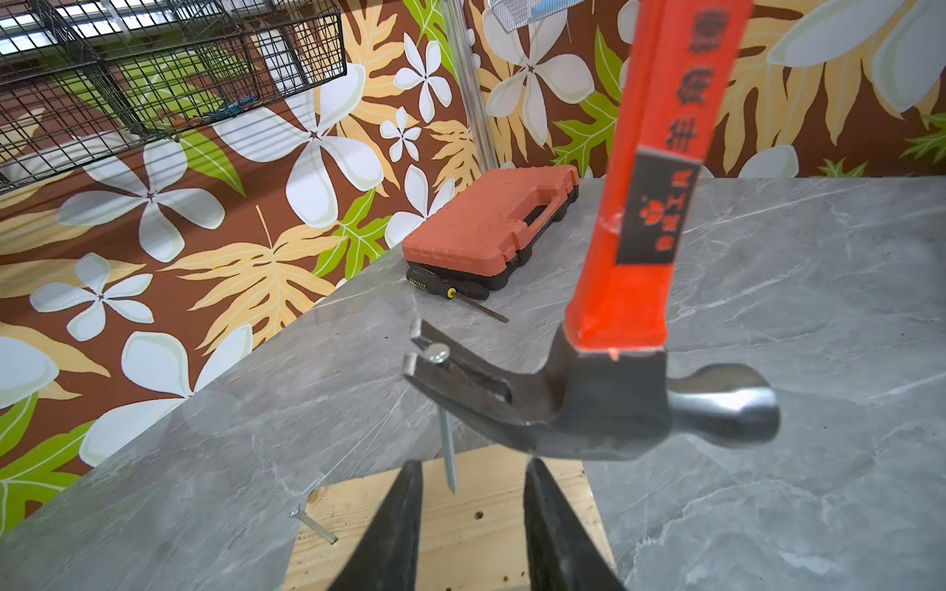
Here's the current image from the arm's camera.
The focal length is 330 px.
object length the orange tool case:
31.0 centimetres.
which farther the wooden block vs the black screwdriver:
The black screwdriver.
